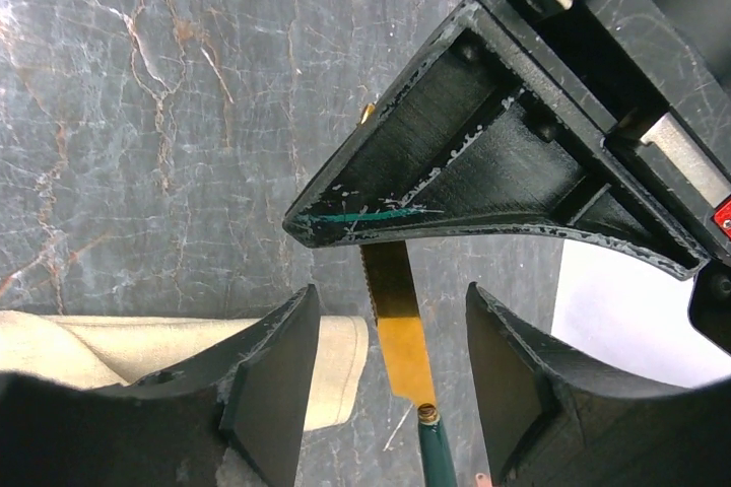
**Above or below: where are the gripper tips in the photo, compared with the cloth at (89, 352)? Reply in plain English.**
The gripper tips appear above the cloth at (89, 352) in the photo.

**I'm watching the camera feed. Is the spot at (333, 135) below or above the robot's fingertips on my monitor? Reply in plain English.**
In the camera image, the spot at (333, 135) is above the robot's fingertips.

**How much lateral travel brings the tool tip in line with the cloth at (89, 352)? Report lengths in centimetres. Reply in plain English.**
Roughly 14.4 cm to the left for the cloth at (89, 352).

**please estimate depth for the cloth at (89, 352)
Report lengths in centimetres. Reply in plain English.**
20.6 cm from the camera.

